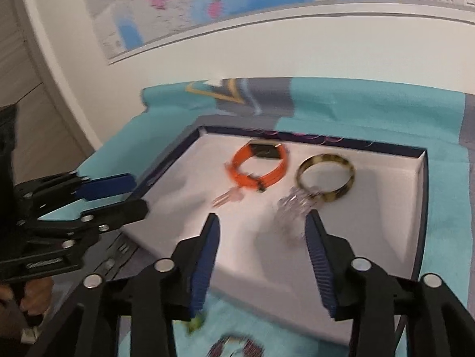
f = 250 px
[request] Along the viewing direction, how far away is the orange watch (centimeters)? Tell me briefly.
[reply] 29.5 cm from the camera.
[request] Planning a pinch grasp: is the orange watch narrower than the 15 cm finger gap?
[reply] yes
